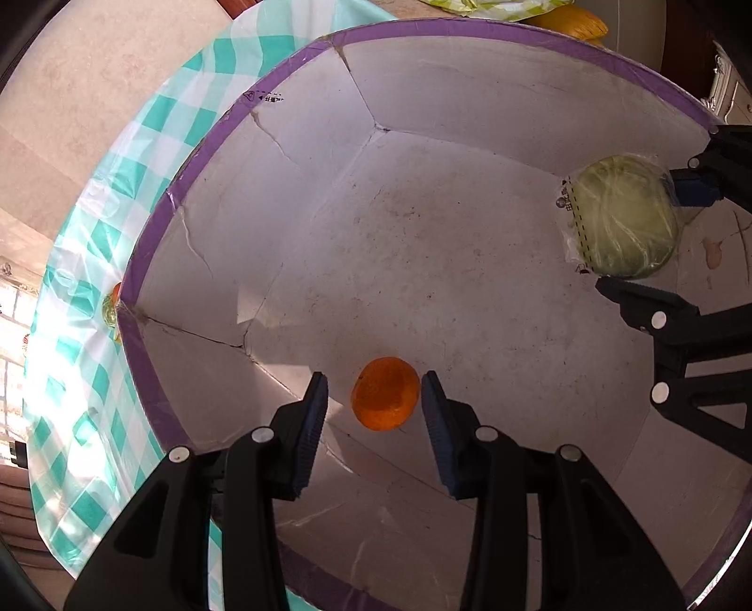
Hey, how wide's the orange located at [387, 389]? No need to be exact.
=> About 3 cm across.
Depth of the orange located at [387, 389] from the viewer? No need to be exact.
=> Its depth is about 13 cm.
